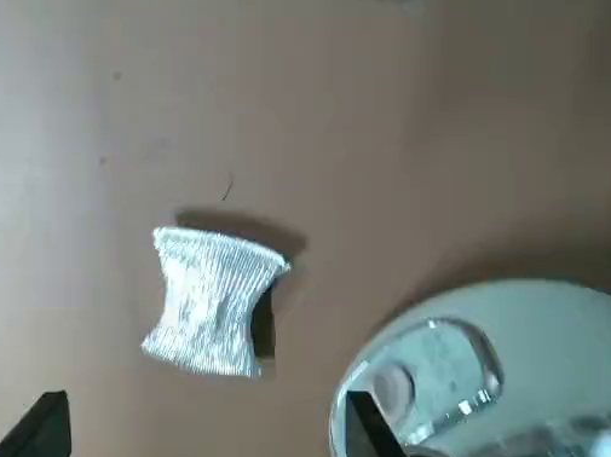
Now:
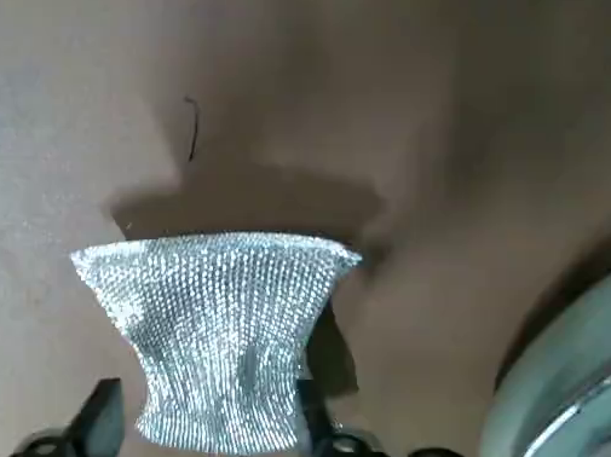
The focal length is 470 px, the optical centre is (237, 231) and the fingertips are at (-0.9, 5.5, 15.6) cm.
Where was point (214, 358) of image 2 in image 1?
[205, 304]
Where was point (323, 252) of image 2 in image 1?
[273, 260]
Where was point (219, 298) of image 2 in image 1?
[216, 269]
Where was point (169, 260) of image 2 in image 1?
[201, 245]
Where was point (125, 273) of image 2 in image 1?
[176, 245]
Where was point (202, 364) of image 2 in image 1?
[198, 307]
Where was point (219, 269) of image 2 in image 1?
[220, 253]
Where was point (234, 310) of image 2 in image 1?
[222, 278]
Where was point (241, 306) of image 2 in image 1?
[226, 277]
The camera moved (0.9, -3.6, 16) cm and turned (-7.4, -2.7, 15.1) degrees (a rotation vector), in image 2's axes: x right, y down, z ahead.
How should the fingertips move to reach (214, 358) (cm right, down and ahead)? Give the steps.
Match in image 1: (205, 304)
Lens distortion: small
Without the rotation = (205, 304) rotated by (7.4, 2.7, -15.1) degrees = (239, 246)
Disparity in y = 246 − 358 = -112 px
Pixels from centre = 246 − 231 = 15 px
Depth = (focal length × move down − pixels from centre × move ahead) / disparity = (470 × (-3.6) − 15 × 16) / (-112) = (-1692 − 240) / (-112) = -1932 / (-112) = 17.2 cm
Right of the camera = (x − centre x) × depth / focal length = (214 − 237) × 17.2 / 470 = -0.8 cm
Down from the camera = (y − centre y) × depth / focal length = (358 − 231) × 17.2 / 470 = 4.6 cm
From the fingertips = (right, down, depth) − fingertips = (-0.8, 4.6, 17.2) − (-0.9, 5.5, 15.6) = (0.1, -0.9, 1.6) cm
If I closed now, would that point be between the fingertips? no
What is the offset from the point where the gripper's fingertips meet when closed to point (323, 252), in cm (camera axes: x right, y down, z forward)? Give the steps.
Match in image 1: (273, 260)
Lens distortion: small
Without the rotation = (273, 260) rotated by (7.4, 2.7, -15.1) degrees = (294, 187)
Disparity in y = 187 − 252 = -65 px
Pixels from centre = 187 − 231 = -44 px
Depth = (focal length × move down − pixels from centre × move ahead) / disparity = (470 × (-3.6) − (-44) × 16) / (-65) = (-1692 − (-704)) / (-65) = -988 / (-65) = 15.2 cm
Right of the camera = (x − centre x) × depth / focal length = (323 − 237) × 15.2 / 470 = 2.8 cm
Down from the camera = (y − centre y) × depth / focal length = (252 − 231) × 15.2 / 470 = 0.7 cm
From the fingertips = (right, down, depth) − fingertips = (2.8, 0.7, 15.2) − (-0.9, 5.5, 15.6) = (3.7, -4.8, -0.4) cm
If I closed now, would that point be between the fingertips? no
